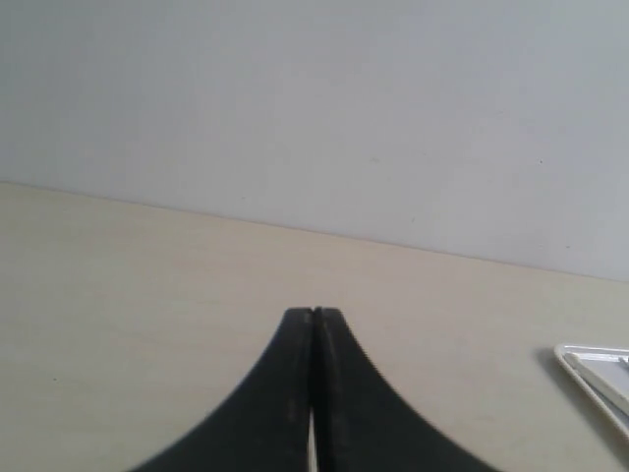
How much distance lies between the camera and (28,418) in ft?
1.11

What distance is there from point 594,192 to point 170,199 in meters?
0.60

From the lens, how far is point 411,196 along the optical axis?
2.275 ft

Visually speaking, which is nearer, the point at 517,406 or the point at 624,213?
the point at 517,406

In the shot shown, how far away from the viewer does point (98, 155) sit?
2.131 ft

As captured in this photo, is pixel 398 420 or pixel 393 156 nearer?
pixel 398 420

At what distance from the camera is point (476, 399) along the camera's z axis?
450 mm

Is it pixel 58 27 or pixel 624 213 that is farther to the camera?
pixel 624 213

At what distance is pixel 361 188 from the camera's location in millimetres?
685

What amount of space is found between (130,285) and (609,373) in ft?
1.71

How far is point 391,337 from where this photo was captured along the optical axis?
510 millimetres

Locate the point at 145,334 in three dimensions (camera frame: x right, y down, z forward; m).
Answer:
(-0.151, 0.109, 0.440)

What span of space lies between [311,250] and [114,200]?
0.28 meters

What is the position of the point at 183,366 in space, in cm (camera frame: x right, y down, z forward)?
(-11.0, 12.9, 41.3)

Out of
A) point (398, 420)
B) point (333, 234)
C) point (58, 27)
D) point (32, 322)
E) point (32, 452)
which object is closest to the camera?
point (398, 420)

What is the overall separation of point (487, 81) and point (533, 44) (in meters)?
0.07

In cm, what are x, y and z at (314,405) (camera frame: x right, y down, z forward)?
(0.0, 4.0, 10.2)

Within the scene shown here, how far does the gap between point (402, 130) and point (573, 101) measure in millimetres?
227

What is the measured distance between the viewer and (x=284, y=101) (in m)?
0.63

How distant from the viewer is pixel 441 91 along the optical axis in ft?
2.07

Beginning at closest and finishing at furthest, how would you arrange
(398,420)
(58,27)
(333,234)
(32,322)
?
(398,420) → (32,322) → (58,27) → (333,234)

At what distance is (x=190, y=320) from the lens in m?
0.47

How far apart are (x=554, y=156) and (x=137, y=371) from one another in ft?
1.95
